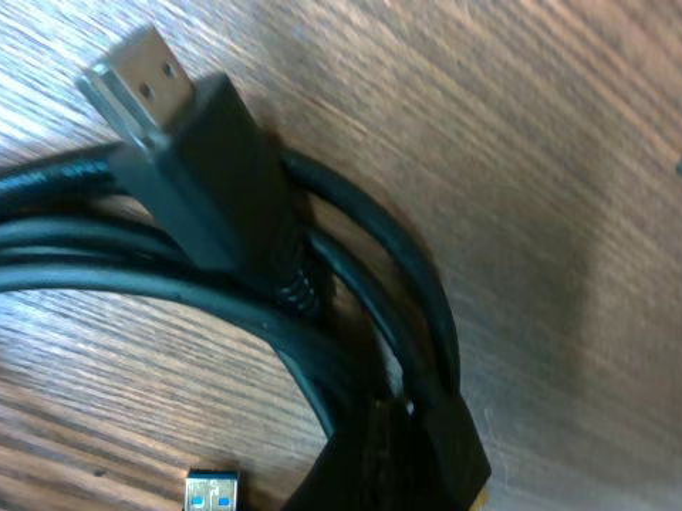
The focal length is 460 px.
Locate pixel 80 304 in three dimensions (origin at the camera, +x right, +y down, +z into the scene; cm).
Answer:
(-5.1, 1.0, 9.5)

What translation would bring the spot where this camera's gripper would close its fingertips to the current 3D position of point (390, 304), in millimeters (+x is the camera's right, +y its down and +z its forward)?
(3, -24, 2)

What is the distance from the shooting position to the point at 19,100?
0.080 metres

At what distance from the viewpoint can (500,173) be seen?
0.093 meters

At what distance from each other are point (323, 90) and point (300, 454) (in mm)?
86

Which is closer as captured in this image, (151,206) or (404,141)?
(151,206)

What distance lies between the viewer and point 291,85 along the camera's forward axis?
3.28 inches

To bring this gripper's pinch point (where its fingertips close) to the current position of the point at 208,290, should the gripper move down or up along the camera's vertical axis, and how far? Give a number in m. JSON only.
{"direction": "up", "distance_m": 0.028}

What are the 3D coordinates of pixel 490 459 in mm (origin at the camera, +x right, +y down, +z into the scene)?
(42, 57, 124)

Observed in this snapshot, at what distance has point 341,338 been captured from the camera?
103 mm

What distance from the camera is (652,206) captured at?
0.100 metres

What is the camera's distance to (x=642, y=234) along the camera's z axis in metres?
0.102

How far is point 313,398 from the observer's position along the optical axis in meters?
0.104

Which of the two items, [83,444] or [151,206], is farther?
[83,444]

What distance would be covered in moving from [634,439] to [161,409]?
0.131 meters

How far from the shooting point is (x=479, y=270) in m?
0.101

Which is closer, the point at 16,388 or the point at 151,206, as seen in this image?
the point at 151,206

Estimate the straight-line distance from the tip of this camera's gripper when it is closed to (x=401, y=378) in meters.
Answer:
0.012

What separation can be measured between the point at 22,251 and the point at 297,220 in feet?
0.160

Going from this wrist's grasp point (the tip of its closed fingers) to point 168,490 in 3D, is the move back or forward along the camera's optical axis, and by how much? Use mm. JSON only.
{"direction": "forward", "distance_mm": 21}

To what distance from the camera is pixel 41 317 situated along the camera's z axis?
96mm

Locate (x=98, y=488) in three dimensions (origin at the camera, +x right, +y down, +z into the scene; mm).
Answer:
(-57, 55, 113)

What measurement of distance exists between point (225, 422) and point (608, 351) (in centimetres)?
9.8

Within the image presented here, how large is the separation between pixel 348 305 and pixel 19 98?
2.73 inches

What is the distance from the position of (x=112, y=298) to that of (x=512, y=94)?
0.290 feet
